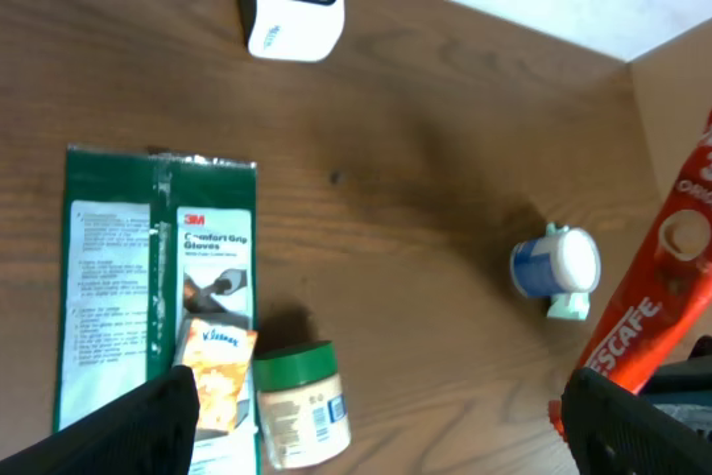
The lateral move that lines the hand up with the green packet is seven inches left.
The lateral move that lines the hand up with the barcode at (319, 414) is two inches left.
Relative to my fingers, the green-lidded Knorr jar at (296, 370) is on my left.
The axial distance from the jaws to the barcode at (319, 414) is six inches.
